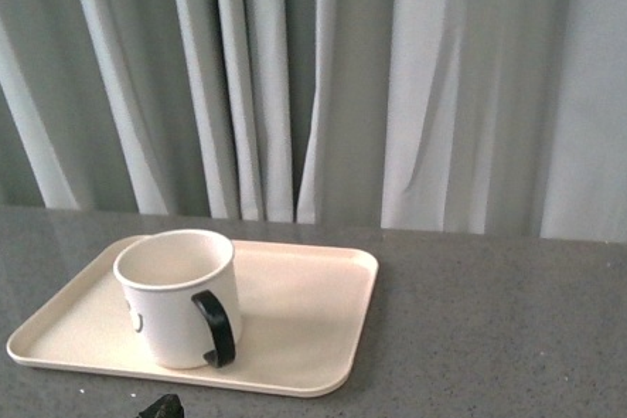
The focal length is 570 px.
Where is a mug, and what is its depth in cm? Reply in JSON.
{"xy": [183, 329], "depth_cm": 44.8}
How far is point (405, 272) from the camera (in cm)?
61.5
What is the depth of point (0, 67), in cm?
65.7
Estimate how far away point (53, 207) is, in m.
0.77
